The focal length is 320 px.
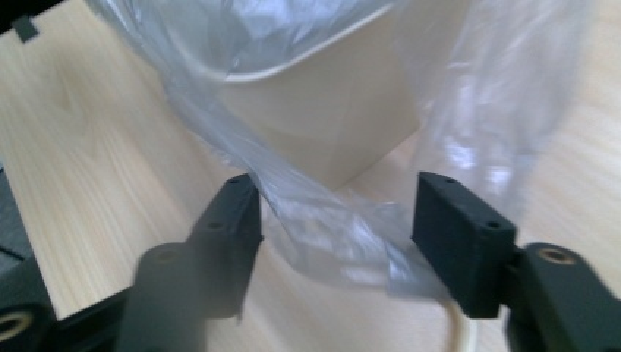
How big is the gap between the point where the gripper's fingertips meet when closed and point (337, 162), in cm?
10.0

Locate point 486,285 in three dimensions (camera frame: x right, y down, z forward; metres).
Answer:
(0.041, 0.025, 0.073)

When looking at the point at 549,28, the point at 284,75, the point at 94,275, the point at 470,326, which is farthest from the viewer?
the point at 549,28

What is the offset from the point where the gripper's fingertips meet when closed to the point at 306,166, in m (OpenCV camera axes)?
(-0.010, -0.015, 0.083)

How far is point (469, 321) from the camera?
7.54 inches

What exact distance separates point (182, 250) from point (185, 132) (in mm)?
229

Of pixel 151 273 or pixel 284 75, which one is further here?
pixel 284 75

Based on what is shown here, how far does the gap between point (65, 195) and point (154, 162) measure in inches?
3.08

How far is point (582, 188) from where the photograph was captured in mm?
218

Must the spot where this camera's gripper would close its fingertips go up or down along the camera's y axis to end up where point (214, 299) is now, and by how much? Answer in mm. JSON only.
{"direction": "down", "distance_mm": 20}

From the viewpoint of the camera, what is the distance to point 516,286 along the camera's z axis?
0.222 feet

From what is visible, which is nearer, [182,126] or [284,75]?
[284,75]

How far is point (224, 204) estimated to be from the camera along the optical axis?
0.08m

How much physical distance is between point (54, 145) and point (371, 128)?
28.3 cm

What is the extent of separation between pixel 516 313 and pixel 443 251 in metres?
0.02

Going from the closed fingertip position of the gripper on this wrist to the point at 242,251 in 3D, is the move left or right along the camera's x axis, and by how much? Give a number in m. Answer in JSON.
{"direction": "left", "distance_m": 0.025}

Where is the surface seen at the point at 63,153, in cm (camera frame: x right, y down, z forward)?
(-21.9, -2.1, 28.2)

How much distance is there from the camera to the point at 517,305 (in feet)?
0.22

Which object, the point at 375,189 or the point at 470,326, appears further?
the point at 375,189

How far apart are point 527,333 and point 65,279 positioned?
28.2 cm

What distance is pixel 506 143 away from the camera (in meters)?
0.24

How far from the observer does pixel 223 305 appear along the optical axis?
0.07 metres

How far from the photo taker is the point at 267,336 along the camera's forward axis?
0.656 feet

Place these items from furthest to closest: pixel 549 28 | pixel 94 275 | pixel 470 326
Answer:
pixel 549 28, pixel 94 275, pixel 470 326

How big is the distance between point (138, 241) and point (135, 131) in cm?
10.3

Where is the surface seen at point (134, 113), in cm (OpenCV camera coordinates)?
(-16.1, -5.8, 29.1)

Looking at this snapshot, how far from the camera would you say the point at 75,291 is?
0.742 ft
